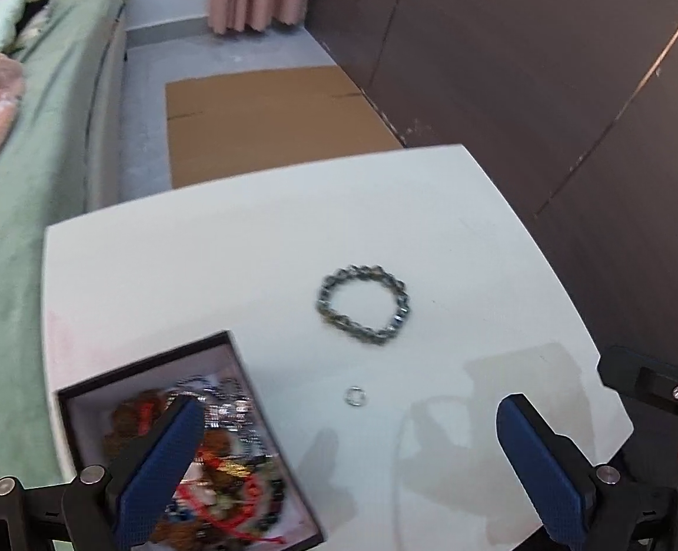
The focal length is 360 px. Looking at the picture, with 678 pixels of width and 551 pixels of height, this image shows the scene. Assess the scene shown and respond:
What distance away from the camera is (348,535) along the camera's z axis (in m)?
0.18

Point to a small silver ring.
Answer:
(356, 397)

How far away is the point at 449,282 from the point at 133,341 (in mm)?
245

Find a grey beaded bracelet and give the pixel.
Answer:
[364, 308]

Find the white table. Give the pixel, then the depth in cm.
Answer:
(238, 247), 26.9 cm

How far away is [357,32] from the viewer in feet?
3.59

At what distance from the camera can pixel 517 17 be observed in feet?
1.81

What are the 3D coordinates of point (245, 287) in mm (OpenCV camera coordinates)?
(-67, 8, 253)

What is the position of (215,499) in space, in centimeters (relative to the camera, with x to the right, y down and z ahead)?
(-6.4, 11.3, 15.2)

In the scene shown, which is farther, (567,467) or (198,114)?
(198,114)

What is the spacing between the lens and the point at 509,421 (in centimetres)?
9.3

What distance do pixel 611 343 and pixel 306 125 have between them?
3.276 ft

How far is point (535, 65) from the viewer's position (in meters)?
0.57

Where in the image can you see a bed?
[52,130]

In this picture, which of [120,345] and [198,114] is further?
[198,114]

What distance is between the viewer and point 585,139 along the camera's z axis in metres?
0.53

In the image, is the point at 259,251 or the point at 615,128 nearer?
the point at 259,251

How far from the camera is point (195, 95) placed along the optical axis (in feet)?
3.44

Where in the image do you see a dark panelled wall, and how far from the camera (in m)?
(580, 60), 0.472 m

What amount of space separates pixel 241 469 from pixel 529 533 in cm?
21.0

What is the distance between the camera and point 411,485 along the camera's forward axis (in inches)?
7.99

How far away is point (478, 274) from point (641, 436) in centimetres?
63.5

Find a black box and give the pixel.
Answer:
(252, 388)
